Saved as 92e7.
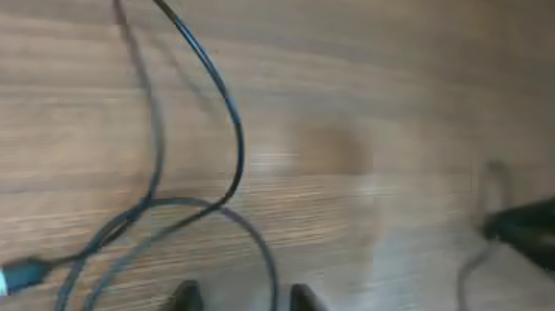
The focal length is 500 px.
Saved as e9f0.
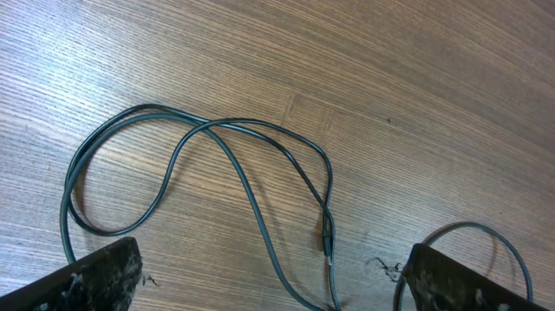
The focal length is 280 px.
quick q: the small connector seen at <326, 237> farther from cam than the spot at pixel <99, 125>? yep
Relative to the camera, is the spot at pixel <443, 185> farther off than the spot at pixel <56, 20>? yep
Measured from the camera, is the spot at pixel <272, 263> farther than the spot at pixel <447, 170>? nope
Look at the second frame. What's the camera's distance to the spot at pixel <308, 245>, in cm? around 23.4 centimetres
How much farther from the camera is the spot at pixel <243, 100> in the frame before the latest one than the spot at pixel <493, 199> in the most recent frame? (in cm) 7.9 centimetres
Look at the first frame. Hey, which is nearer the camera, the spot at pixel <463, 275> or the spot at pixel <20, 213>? the spot at pixel <20, 213>
